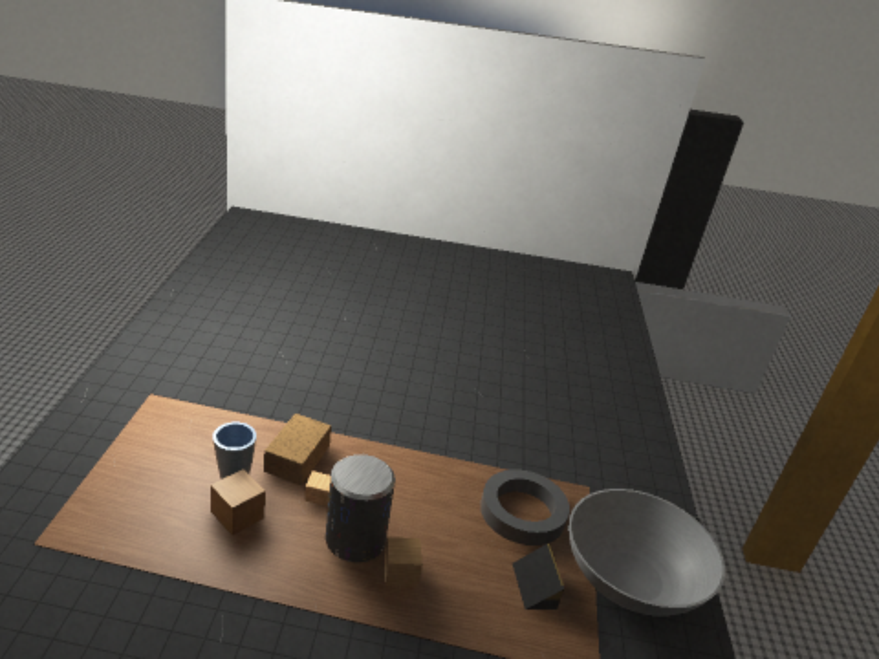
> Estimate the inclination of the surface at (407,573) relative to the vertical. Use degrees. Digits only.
1
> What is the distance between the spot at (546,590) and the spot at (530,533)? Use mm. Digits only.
86
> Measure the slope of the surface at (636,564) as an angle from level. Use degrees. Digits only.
1
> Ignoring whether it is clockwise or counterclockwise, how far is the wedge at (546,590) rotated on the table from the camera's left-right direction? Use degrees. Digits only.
82
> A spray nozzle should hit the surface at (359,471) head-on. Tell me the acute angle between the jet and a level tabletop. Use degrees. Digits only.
90
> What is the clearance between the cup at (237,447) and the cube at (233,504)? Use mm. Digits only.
12
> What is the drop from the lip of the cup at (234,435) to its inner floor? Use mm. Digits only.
69
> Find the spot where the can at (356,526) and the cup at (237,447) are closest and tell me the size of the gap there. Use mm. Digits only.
122
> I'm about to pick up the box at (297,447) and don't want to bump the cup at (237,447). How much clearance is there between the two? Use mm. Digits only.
15
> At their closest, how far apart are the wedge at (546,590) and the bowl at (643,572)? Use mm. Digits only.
23
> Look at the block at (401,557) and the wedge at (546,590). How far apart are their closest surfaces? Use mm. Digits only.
118
